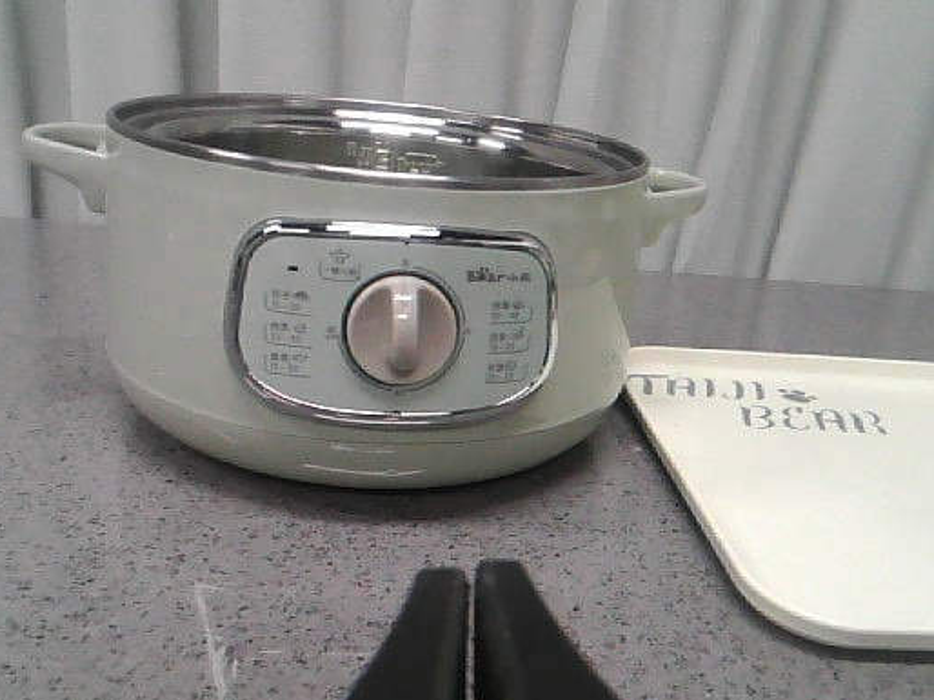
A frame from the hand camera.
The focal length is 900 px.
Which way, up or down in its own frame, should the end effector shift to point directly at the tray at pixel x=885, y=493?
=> Down.
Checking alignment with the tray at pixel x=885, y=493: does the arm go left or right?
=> Right.
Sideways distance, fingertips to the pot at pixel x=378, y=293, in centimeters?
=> Left: 2.6 centimeters.
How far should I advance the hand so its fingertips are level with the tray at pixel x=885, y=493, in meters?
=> ~0.262 meters.
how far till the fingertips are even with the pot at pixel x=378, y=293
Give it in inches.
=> ~7.8 inches.
